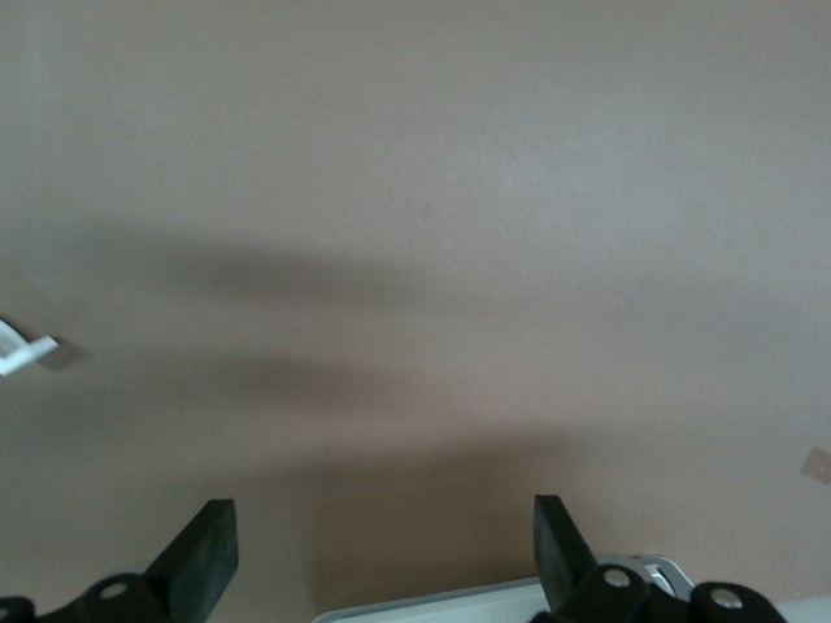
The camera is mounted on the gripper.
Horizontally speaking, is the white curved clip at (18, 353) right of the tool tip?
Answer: No.
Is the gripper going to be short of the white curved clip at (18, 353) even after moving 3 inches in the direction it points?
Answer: Yes.
